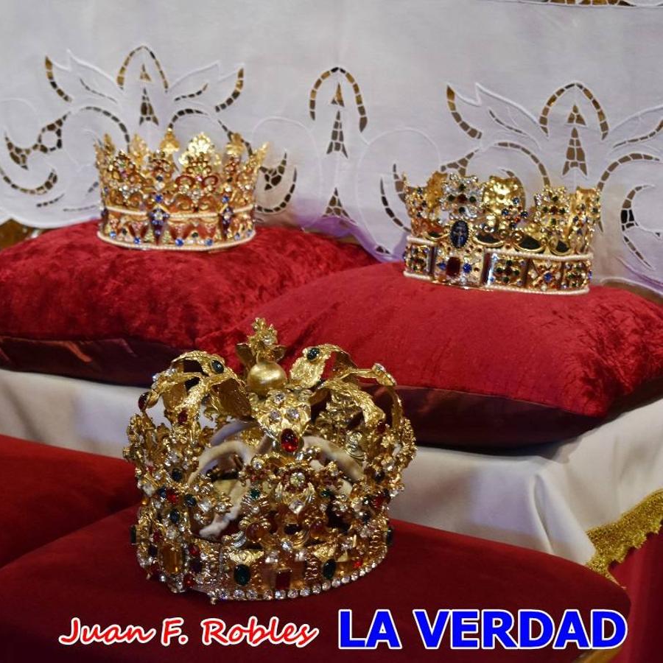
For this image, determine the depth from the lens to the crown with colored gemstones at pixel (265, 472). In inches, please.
56.3 inches
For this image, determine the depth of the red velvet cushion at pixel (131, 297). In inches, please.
69.9 inches
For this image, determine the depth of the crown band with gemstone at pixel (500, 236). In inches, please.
66.9 inches
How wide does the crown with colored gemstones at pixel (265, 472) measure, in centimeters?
19.4 centimeters
